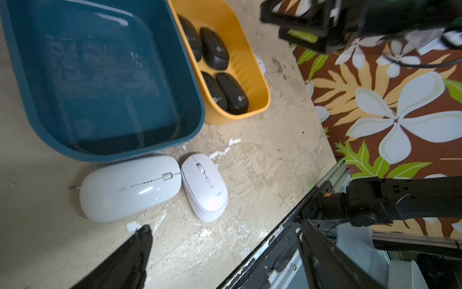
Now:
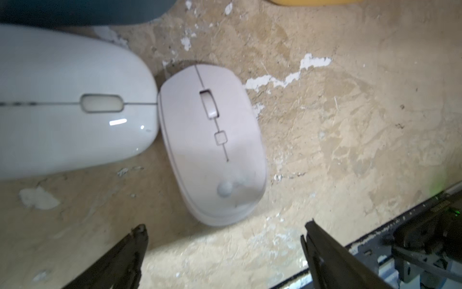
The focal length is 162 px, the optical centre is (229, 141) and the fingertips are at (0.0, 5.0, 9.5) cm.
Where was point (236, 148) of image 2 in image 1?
[214, 182]
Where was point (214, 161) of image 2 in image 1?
[207, 188]
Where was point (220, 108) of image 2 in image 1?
[204, 168]
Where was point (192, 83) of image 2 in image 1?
[192, 162]
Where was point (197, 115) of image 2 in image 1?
[197, 173]
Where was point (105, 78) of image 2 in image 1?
[166, 167]
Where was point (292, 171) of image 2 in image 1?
[238, 191]
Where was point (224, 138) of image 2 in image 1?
[208, 179]
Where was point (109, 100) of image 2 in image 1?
[168, 174]
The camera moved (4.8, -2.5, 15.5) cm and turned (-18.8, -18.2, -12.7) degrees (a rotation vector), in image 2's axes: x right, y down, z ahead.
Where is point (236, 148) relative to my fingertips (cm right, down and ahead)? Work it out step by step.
Match in image 1: (214, 182)
Lens distortion: small, but non-square pixels can throw off triangulation
Depth by eye ≈ 9.3 cm
Right of the camera = (x − centre x) × depth ÷ focal length = (236 − 229) × 9.3 ÷ 162 = 0.4 cm
Down from the camera = (y − centre y) × depth ÷ focal length = (148 − 141) × 9.3 ÷ 162 = 0.4 cm
Offset = (right, down, depth) − fingertips = (0.4, 0.4, 9.3) − (0.0, 5.0, 9.5) = (0.4, -4.6, -0.2) cm
Between the fingers? no
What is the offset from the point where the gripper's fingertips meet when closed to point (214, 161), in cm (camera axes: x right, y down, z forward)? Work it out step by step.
Match in image 1: (207, 188)
Lens distortion: small
Corrected for the turn = (207, 188) rotated by (18.8, 18.2, 12.7) degrees = (255, 134)
Parallax in x = 255 − 214 = 41 px
Pixels from centre = 255 − 229 = 26 px
Depth = (focal length × move right − pixels from centre × move ahead) ÷ parallax = (162 × 4.8 − 26 × 15.5) ÷ 41 = (777.6 − 403) ÷ 41 = 374.6 ÷ 41 = 9.1 cm
Right of the camera = (x − centre x) × depth ÷ focal length = (214 − 229) × 9.1 ÷ 162 = -0.8 cm
Down from the camera = (y − centre y) × depth ÷ focal length = (161 − 141) × 9.1 ÷ 162 = 1.1 cm
Offset = (right, down, depth) − fingertips = (-0.8, 1.1, 9.1) − (0.0, 5.0, 9.5) = (-0.8, -3.9, -0.4) cm
Between the fingers? no
